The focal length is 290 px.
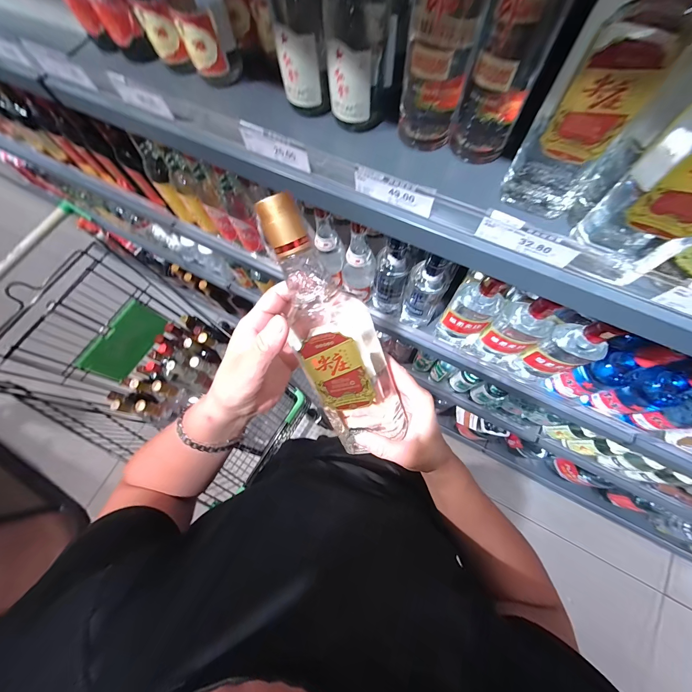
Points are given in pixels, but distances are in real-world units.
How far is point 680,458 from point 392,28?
859 millimetres

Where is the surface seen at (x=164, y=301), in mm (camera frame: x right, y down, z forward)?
(-644, -157, 1038)

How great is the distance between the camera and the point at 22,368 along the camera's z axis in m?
0.79

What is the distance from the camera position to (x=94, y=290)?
0.85 meters

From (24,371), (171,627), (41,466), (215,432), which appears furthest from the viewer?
(41,466)

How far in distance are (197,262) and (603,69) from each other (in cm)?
118.9

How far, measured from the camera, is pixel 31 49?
17.50 inches

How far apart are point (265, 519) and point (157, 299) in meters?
0.98

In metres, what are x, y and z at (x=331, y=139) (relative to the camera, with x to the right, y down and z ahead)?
(-0.022, -0.316, 0.448)

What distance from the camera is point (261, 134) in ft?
1.21

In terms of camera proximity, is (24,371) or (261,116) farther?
(24,371)

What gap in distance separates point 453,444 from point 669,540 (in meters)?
0.87

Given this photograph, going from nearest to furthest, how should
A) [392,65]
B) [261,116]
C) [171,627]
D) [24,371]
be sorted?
[171,627] < [392,65] < [261,116] < [24,371]

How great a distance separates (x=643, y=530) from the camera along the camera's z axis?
117.4 cm

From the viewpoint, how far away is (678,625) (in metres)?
1.15

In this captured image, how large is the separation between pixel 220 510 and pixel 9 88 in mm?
1091

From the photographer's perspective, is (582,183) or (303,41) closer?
(582,183)

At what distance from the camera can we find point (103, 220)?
123.9 cm

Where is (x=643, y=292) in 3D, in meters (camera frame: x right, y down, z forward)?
(0.315, -0.056, 0.310)

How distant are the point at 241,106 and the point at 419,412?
0.54m

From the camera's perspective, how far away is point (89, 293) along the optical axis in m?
0.84

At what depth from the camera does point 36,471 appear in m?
1.57
